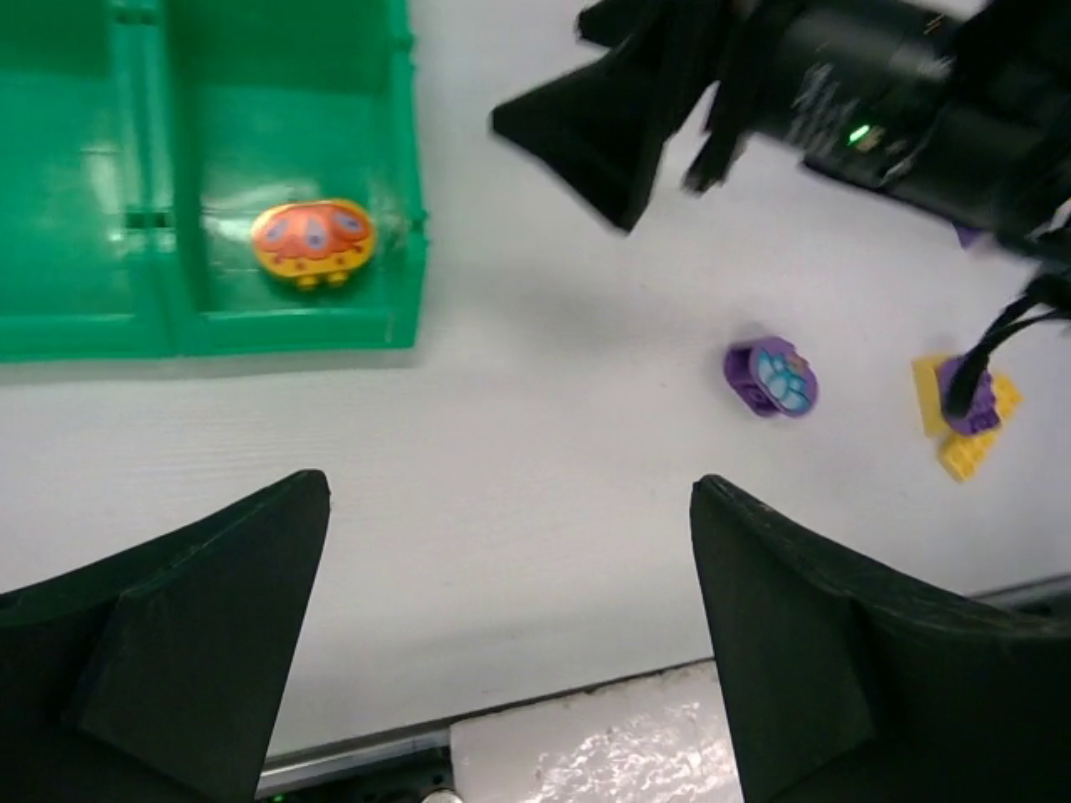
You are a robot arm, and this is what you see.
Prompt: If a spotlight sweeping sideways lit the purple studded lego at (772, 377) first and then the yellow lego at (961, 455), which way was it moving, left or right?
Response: Right

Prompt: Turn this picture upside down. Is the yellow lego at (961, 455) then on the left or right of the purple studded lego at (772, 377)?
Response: Left

